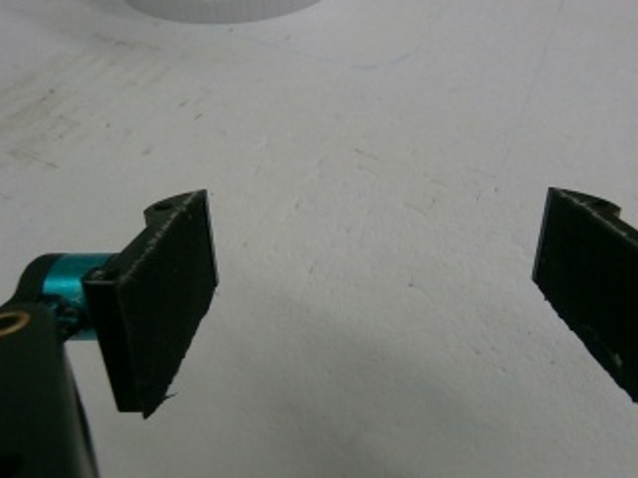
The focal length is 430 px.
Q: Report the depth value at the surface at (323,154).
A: Looks like 20.2 centimetres.
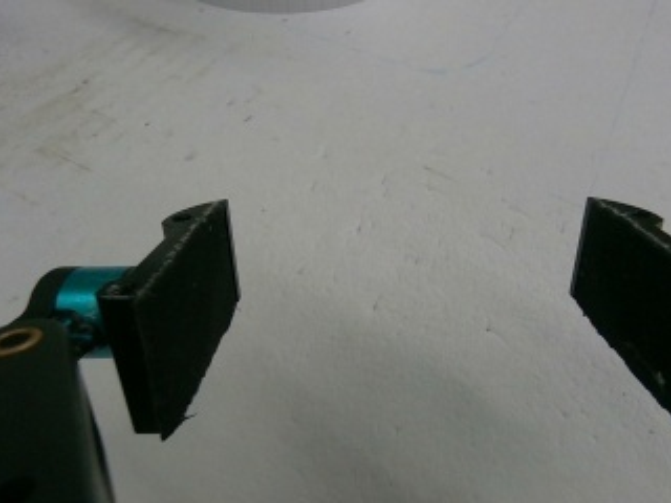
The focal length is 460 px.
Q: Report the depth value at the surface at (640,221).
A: Looks like 8.2 centimetres.
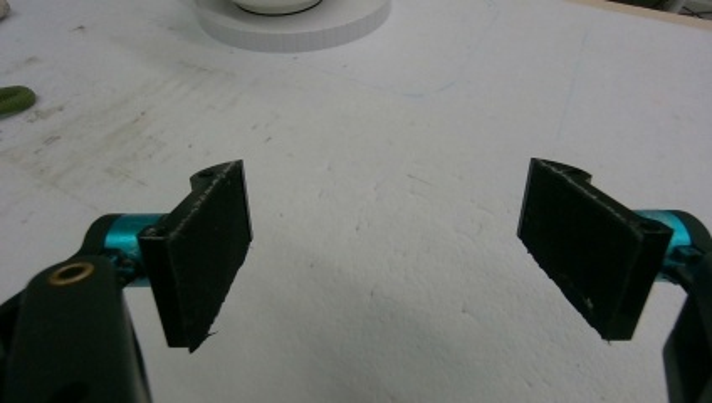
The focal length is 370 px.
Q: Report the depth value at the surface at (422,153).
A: Looks like 20.2 centimetres.
